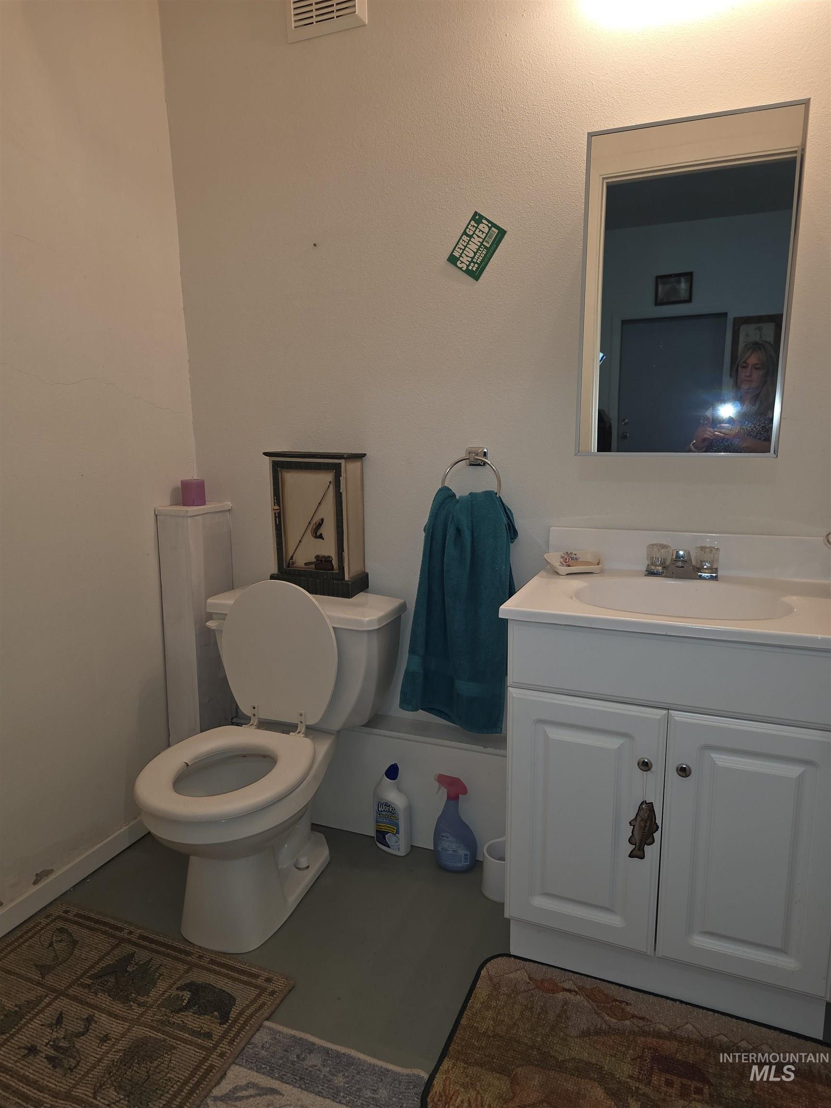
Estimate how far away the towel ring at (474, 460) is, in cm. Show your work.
Endpoints: (440, 481), (501, 481)
Actual span ≈ 15.4 cm
Span in the image = 501 - 440 = 61 px
Focal length ≈ 740 px
Depth = focal length * actual span / span in the image = 740 * 15.4 / 61 = 186.8 cm
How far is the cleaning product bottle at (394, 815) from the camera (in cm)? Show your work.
Endpoints: (393, 763), (395, 855)
Actual span ≈ 25.2 cm
Span in the image = sqrt((395 - 393)^2 + (855 - 763)^2) = 92 px
Depth = focal length * actual span / span in the image = 740 * 25.2 / 92 = 202.7 cm
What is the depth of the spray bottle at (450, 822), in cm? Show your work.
Endpoints: (455, 777), (454, 872)
Actual span ≈ 24.9 cm
Span in the image = sqrt((455 - 454)^2 + (872 - 777)^2) = 95 px
Depth = focal length * actual span / span in the image = 740 * 24.9 / 95 = 194.0 cm
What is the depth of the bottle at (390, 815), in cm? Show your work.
Endpoints: (392, 763), (396, 855)
Actual span ≈ 25.2 cm
Span in the image = sqrt((396 - 392)^2 + (855 - 763)^2) = 92 px
Depth = focal length * actual span / span in the image = 740 * 25.2 / 92 = 202.7 cm
